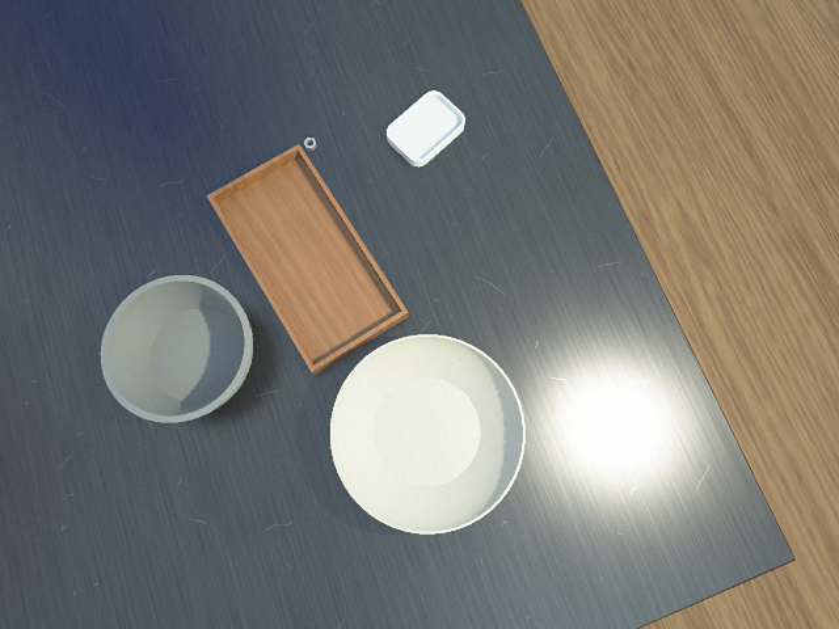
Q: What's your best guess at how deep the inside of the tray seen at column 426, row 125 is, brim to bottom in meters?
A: Approximately 0.008 metres
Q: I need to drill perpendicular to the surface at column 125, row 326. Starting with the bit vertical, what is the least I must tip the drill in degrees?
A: Approximately 77°
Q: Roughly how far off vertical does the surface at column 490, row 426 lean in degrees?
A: Approximately 51°
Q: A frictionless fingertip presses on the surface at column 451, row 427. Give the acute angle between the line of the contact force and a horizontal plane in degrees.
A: Approximately 90°
